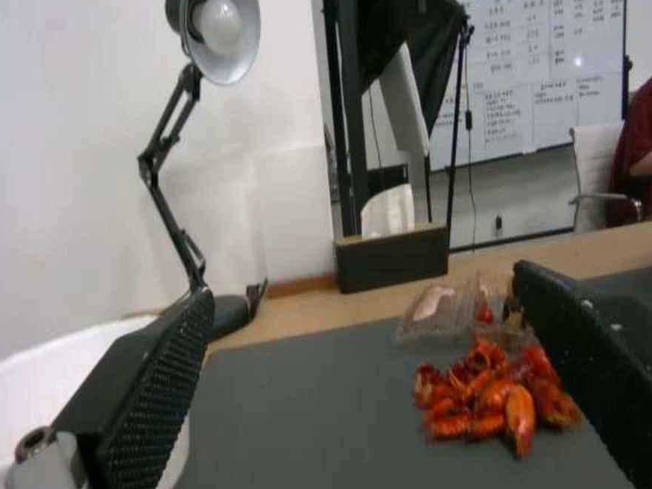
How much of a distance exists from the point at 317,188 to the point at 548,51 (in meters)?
2.47

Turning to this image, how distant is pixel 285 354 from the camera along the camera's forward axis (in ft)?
1.73

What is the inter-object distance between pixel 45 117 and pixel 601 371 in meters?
0.96

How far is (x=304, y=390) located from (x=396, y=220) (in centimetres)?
40.2

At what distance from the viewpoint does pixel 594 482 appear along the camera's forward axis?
0.26m

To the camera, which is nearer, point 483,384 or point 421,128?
point 483,384

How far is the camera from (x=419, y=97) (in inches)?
51.01

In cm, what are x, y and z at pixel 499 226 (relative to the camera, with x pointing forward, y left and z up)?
(283.7, -137.3, 10.8)

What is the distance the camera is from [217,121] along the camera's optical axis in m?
0.78

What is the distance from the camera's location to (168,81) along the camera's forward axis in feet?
2.53

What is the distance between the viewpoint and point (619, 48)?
2.44m

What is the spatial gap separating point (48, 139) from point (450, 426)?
87.5cm

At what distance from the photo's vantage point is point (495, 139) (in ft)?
8.38

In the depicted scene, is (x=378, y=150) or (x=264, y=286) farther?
(x=378, y=150)

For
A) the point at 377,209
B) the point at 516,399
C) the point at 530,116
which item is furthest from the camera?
the point at 530,116

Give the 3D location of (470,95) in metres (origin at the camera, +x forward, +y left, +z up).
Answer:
(2.520, -1.010, 0.783)

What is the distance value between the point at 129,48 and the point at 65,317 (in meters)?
0.47

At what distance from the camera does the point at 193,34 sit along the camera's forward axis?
1.621 feet

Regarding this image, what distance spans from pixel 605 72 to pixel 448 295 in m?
2.75

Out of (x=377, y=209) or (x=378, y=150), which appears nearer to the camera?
(x=377, y=209)

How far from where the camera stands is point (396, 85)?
1.38 metres

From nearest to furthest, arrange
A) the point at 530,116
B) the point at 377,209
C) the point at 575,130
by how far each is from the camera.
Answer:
the point at 377,209, the point at 575,130, the point at 530,116

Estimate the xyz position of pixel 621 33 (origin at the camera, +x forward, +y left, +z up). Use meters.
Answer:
(2.425, -2.003, 1.071)
